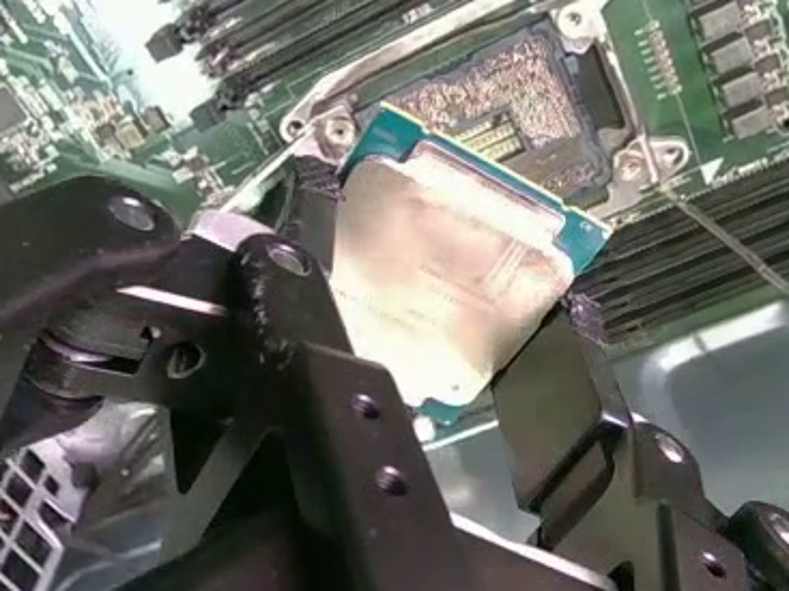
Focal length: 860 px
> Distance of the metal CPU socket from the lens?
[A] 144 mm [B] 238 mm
B
